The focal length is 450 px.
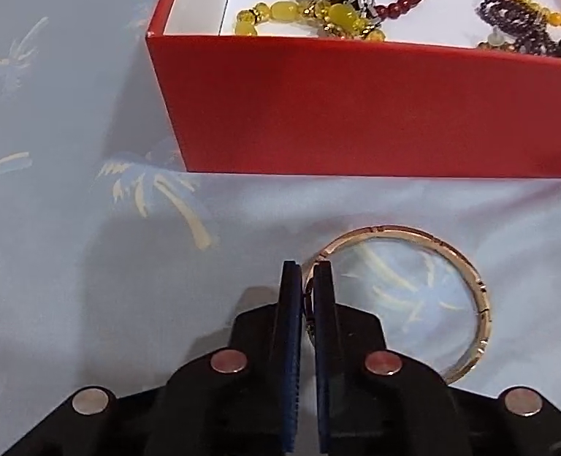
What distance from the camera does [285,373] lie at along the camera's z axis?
0.277 feet

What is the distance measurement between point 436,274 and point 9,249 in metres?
0.16

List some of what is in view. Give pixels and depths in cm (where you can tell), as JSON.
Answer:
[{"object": "thin gold bangle", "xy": [460, 289]}, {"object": "red box", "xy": [438, 121], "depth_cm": 13.2}]

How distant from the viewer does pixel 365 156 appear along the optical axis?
0.15 m

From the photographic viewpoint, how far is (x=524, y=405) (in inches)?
2.61

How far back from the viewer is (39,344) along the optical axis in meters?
0.14

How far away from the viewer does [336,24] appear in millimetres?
188

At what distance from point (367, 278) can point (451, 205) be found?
0.04 m

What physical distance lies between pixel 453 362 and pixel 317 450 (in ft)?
0.17

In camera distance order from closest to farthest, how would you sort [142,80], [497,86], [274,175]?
[497,86]
[274,175]
[142,80]

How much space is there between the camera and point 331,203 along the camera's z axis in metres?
0.16

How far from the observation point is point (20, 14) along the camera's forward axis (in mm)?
218

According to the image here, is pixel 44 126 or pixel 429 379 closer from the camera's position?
pixel 429 379

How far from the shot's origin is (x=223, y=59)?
0.373 feet

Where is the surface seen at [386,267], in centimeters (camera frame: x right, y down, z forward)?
(3.5, 1.4, 14.7)

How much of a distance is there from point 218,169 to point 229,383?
0.10 meters

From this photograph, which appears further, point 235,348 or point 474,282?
point 474,282

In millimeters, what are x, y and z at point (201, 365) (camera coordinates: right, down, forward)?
(-15, 27, 84)
